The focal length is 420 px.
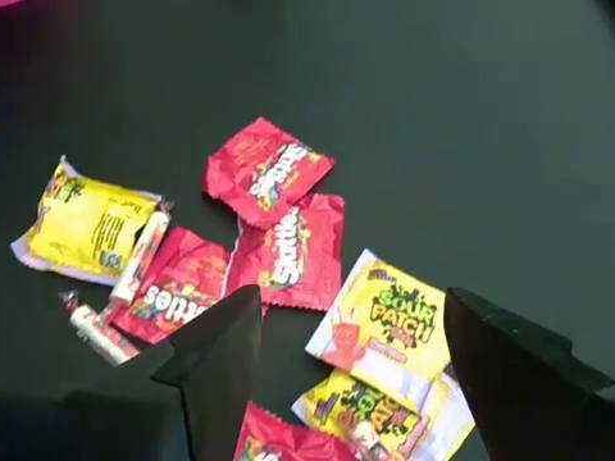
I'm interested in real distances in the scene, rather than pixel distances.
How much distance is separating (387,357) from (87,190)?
216mm

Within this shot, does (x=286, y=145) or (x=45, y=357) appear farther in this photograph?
(x=286, y=145)

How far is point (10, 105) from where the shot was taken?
0.318 meters

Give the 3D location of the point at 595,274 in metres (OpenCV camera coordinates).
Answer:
(0.197, 0.030, 0.277)

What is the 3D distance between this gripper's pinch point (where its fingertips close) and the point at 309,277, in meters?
0.151

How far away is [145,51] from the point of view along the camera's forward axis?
1.150 ft

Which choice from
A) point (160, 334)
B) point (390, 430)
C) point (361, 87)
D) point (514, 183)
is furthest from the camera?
point (361, 87)

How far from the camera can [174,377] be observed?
0.207 feet

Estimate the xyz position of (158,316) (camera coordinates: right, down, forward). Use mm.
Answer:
(-87, 51, 245)

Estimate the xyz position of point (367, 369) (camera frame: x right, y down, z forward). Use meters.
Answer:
(0.033, 0.077, 0.228)

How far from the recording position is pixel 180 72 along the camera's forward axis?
1.122 ft

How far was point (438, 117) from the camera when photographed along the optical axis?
1.097ft

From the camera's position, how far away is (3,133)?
1.005 ft

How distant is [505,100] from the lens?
0.347m

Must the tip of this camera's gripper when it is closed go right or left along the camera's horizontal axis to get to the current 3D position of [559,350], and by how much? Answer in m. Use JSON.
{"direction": "right", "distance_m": 0.029}

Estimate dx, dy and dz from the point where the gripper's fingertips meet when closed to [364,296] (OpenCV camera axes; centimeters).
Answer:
(2.1, 2.1, 14.6)

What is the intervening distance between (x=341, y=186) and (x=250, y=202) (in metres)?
0.067

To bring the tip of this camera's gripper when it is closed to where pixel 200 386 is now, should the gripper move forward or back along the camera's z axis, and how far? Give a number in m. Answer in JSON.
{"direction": "back", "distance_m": 0.042}

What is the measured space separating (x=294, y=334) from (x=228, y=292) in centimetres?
4.7

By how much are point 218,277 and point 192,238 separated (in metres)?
0.034

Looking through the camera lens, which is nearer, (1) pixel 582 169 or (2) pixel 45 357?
(2) pixel 45 357

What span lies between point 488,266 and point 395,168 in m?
0.096

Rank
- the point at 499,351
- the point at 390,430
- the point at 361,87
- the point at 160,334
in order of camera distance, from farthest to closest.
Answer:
1. the point at 361,87
2. the point at 160,334
3. the point at 390,430
4. the point at 499,351

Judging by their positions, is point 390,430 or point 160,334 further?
point 160,334

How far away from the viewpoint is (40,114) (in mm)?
316

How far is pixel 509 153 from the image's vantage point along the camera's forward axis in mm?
321

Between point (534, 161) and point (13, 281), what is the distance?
0.372m
